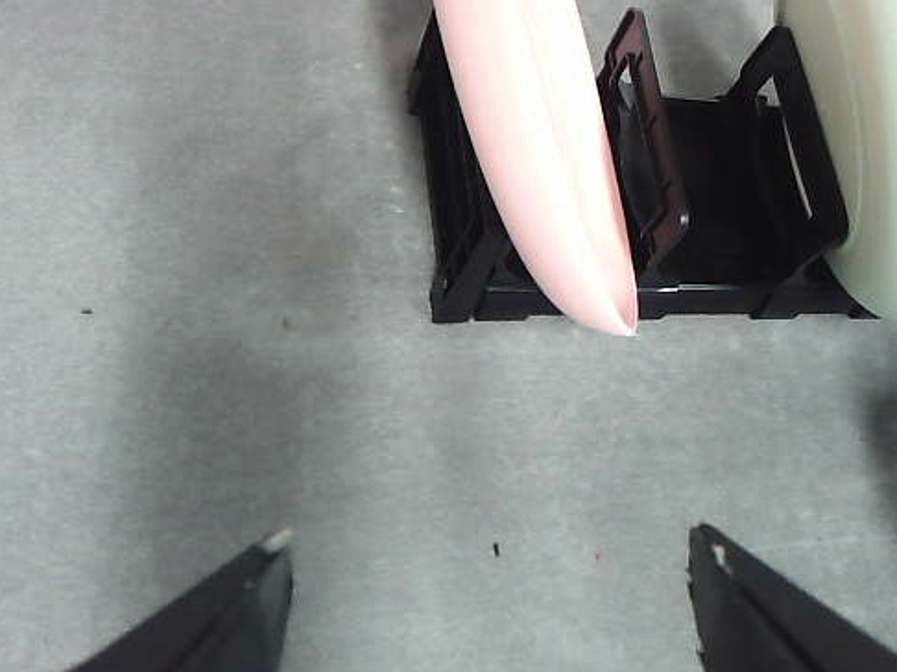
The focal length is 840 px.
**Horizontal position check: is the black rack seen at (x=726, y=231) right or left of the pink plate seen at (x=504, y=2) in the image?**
right

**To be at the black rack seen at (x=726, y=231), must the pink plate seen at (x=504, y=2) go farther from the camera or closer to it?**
farther

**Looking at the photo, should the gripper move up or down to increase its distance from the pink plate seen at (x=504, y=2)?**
down

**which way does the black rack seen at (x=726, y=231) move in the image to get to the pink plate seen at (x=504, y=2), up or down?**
up

